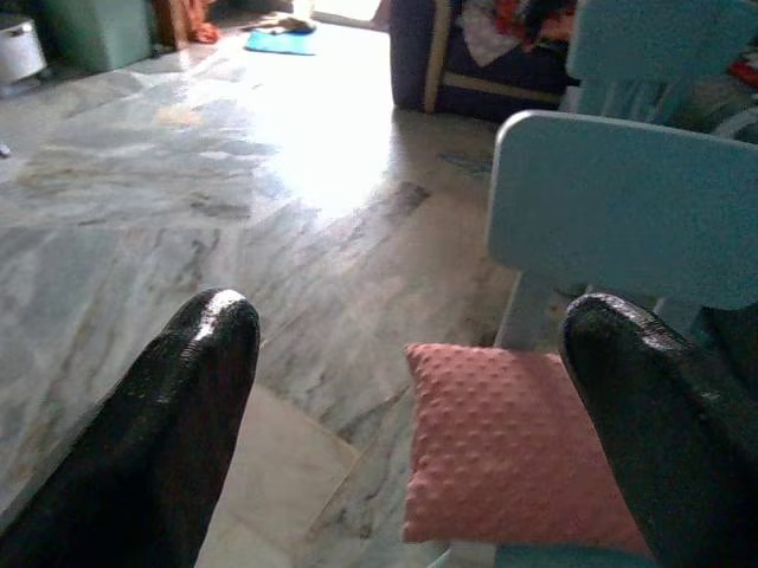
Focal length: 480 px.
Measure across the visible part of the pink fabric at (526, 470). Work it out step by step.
Real span ≈ 23.7 cm
Opposite edges: (523, 542), (532, 353)
Span in pixels = √((532 − 523)² + (542 − 353)²) = 189 px
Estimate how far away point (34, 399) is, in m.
0.954
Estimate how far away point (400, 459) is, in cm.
94.2
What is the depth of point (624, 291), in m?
0.618
